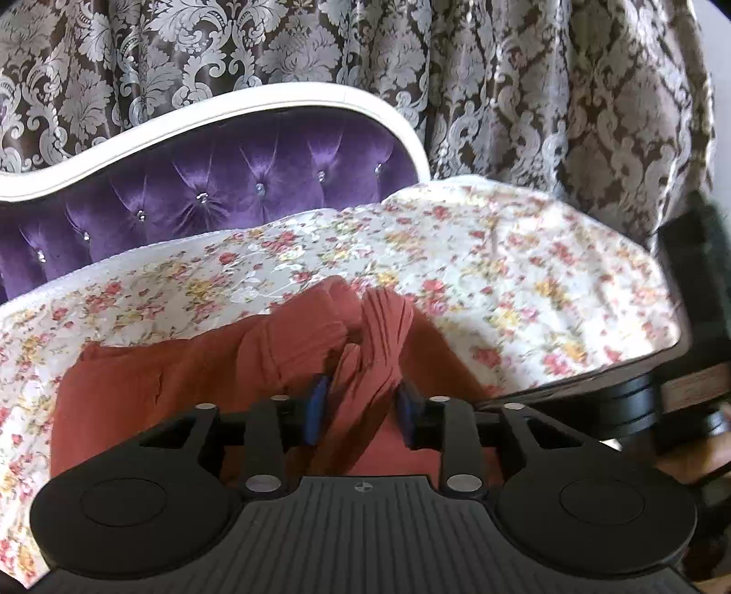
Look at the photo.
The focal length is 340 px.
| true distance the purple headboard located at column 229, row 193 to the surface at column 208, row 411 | 46 centimetres |
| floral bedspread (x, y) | column 525, row 273 |
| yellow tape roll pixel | not in frame |
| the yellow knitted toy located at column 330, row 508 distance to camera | no yellow knitted toy visible |
